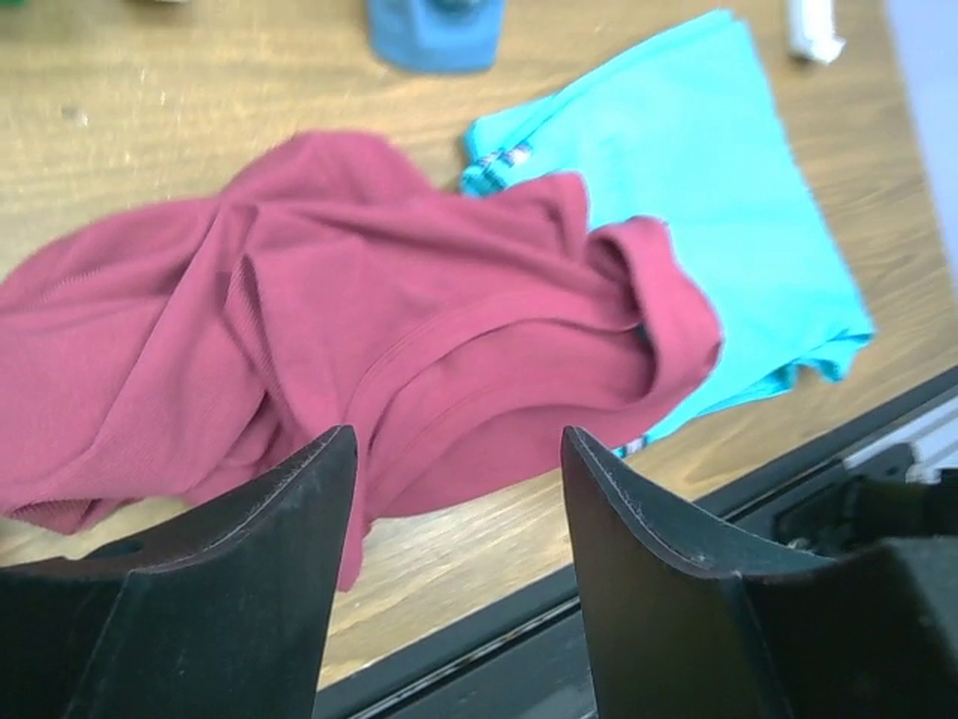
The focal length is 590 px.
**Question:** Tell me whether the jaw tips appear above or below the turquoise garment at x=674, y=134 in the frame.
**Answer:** below

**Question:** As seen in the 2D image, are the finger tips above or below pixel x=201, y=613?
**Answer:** above

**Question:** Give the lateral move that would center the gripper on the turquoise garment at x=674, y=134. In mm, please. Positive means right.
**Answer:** 140

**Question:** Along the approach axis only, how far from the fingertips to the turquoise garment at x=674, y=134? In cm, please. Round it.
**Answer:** 30

